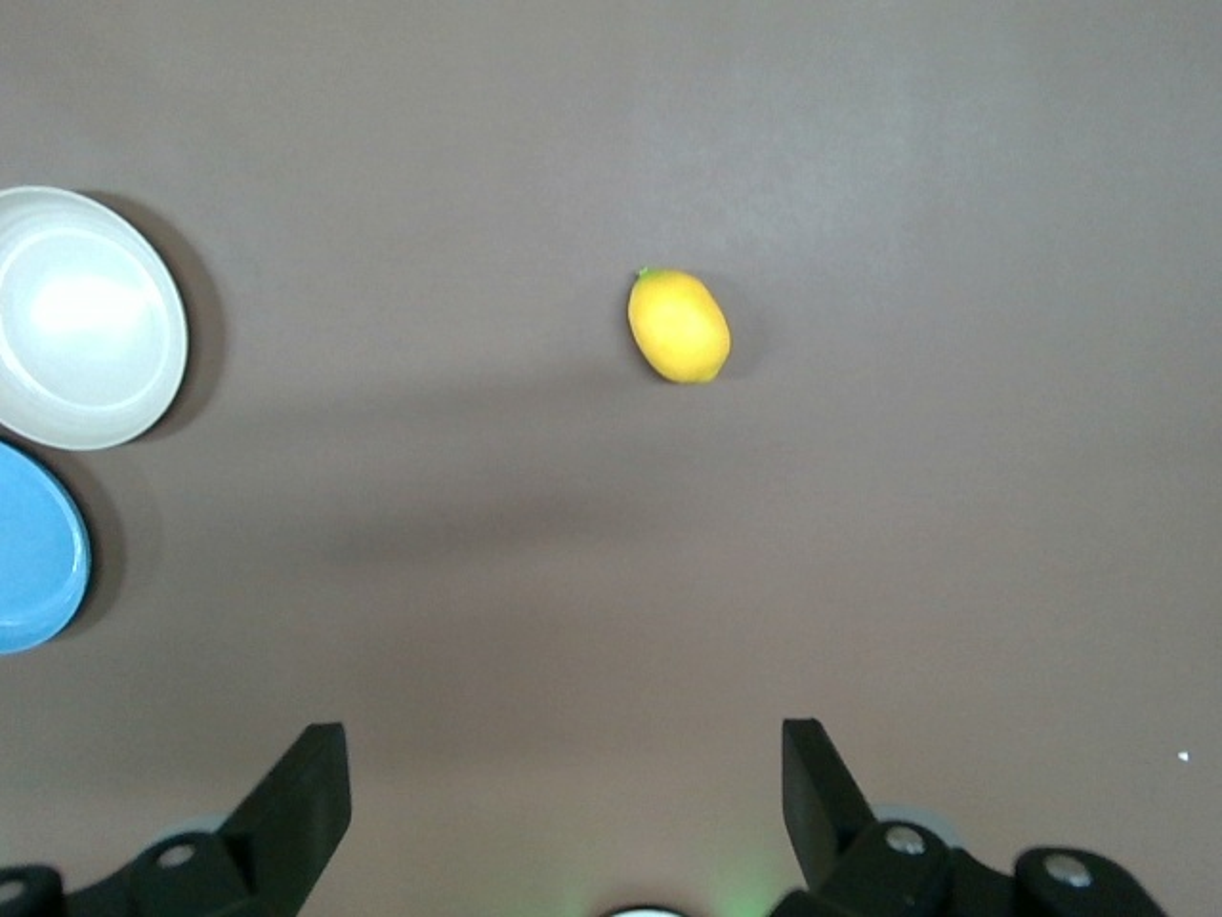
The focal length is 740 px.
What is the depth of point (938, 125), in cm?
51.5
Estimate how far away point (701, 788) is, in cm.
64.8
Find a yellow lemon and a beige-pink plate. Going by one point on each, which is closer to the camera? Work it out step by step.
Yellow lemon: pixel (678, 325), depth ≈ 51.6 cm
Beige-pink plate: pixel (77, 316), depth ≈ 57.3 cm
Depths: 51.6 < 57.3
Closer to the camera: yellow lemon
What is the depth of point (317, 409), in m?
0.590
